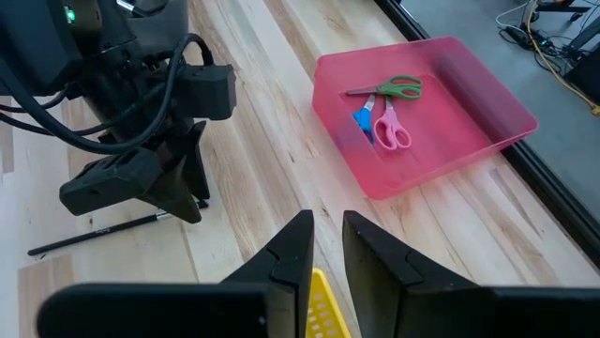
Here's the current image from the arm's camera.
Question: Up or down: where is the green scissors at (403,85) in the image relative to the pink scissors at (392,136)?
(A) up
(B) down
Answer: A

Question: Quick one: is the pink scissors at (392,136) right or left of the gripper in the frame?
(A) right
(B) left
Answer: A

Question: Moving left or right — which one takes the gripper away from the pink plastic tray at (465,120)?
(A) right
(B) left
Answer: B

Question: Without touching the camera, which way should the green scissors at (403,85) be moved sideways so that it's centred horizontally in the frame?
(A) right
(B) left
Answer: B

